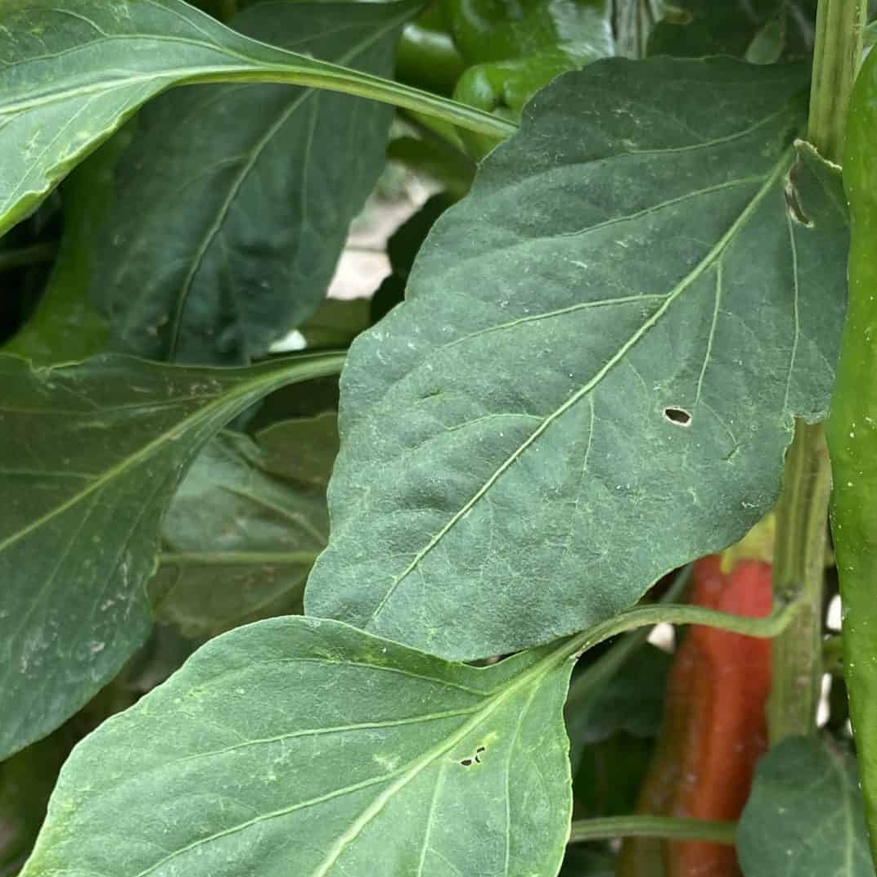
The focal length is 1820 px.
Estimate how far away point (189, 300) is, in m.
0.381
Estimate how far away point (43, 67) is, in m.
0.289
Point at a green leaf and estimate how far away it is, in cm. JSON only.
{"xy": [588, 359], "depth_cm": 26.8}
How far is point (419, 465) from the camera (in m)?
0.257
